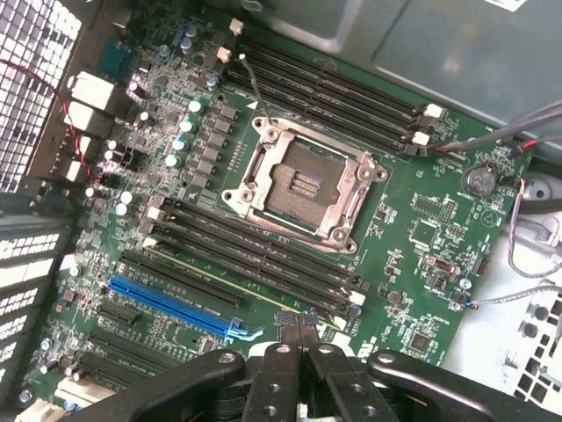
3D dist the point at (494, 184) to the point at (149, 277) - 10.0 inches
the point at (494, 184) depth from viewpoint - 9.5 inches
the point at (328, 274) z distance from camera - 9.7 inches
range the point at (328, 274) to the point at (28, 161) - 8.2 inches
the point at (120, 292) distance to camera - 9.5 inches
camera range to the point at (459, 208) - 9.7 inches
